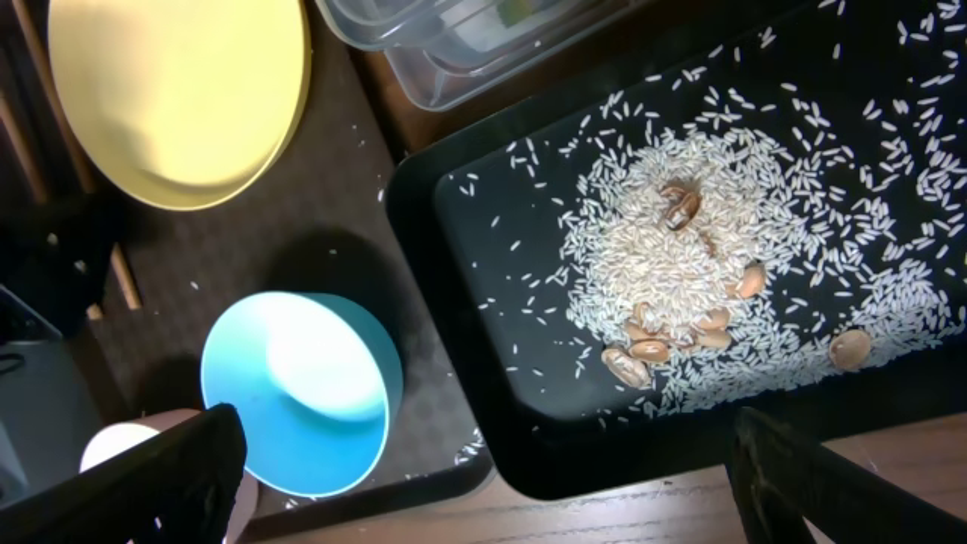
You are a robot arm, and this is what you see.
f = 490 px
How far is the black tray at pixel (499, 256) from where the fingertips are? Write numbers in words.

Seven inches

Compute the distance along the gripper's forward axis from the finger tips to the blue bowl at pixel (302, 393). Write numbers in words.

Seven inches

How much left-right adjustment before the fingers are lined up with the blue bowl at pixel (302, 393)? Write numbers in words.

Left by five inches

